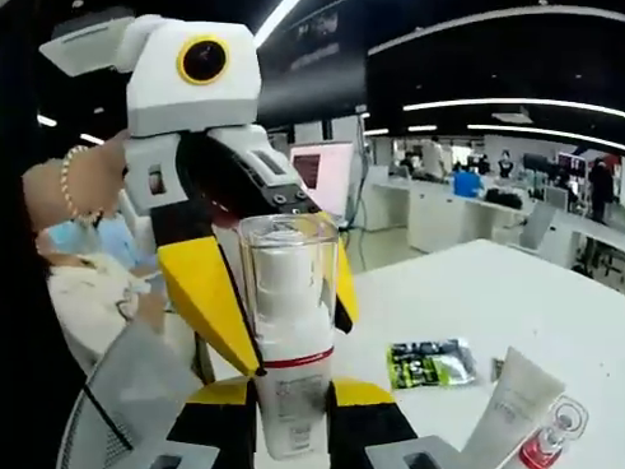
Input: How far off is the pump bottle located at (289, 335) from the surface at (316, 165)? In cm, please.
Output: Around 83 cm.
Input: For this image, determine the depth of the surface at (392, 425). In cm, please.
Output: About 7 cm.
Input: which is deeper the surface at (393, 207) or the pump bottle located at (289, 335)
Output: It would be the surface at (393, 207).
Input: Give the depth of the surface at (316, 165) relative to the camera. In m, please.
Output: 0.87 m, roughly.
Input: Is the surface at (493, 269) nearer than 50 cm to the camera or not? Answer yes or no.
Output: no
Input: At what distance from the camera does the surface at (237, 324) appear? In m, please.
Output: Roughly 0.08 m from the viewpoint.
